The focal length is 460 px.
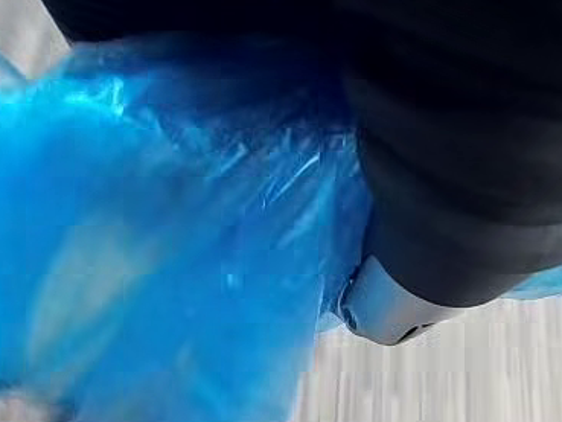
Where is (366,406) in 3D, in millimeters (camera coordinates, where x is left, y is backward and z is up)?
(-169, -868, -389)

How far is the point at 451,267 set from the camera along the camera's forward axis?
7.7cm

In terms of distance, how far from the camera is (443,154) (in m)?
0.062

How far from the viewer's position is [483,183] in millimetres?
61

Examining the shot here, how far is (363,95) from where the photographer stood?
6.5cm

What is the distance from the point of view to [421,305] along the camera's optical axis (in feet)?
0.259

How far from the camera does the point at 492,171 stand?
5.9cm

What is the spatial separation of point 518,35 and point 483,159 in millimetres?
17

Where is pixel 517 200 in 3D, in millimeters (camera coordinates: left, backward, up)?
(-33, -61, 2)

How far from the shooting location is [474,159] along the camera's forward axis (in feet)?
0.194

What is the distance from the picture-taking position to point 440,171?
0.064 metres

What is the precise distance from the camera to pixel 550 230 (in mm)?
66

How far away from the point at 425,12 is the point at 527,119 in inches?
0.65

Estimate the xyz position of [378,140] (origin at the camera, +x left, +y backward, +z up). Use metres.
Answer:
(-0.015, -0.069, 0.010)
